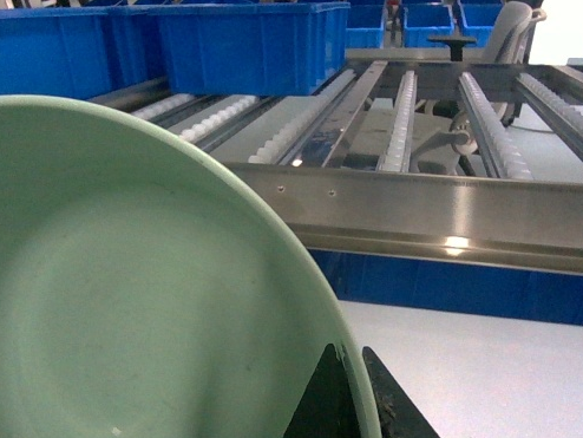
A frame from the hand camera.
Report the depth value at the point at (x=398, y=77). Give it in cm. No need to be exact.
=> 124
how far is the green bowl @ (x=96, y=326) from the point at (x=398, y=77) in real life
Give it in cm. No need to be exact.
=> 123
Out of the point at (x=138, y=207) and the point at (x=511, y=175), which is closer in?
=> point at (x=138, y=207)
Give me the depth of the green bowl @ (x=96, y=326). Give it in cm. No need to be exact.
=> 13
